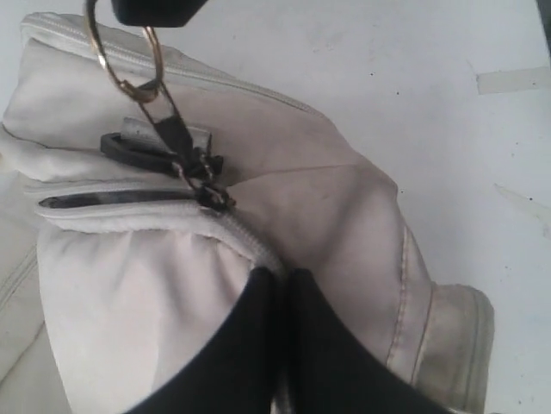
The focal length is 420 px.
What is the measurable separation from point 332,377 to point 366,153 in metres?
0.277

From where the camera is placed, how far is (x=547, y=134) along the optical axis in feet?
0.996

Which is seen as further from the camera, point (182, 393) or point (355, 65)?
point (355, 65)

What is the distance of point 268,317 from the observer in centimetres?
9.0

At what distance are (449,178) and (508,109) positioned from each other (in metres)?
0.072

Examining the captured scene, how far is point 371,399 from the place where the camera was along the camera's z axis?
0.202 ft

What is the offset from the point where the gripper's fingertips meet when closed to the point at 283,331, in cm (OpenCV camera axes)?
(0.1, 0.4, -1.2)

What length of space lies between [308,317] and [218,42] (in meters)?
0.385

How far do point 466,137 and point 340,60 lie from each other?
0.129 m

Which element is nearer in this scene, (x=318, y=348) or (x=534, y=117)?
(x=318, y=348)

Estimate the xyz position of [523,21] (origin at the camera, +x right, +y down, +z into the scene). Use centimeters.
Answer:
(20.5, -13.6, 35.0)

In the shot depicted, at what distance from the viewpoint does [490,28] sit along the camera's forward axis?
1.167 ft

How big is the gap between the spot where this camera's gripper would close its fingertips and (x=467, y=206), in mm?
221

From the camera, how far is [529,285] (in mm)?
265

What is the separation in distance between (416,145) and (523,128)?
0.074 metres

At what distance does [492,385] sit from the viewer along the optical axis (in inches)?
9.71

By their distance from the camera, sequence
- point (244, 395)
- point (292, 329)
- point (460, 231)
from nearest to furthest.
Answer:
point (244, 395), point (292, 329), point (460, 231)

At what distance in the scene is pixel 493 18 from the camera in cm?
35.9

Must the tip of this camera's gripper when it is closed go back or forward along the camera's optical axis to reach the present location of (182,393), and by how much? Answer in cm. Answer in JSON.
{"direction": "back", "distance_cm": 5.6}

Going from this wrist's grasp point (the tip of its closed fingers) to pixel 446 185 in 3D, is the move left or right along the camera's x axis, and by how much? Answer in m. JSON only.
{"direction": "right", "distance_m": 0.122}

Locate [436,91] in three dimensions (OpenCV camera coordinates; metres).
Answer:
(0.130, -0.077, 0.341)

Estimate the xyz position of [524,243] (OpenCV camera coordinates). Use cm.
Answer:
(16.2, 3.6, 27.6)

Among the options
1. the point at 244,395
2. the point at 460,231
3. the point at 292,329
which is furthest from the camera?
the point at 460,231

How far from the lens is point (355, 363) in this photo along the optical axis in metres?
0.073

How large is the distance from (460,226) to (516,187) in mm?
47

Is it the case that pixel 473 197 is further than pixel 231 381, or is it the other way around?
pixel 473 197

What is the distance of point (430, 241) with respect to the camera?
29.1 centimetres
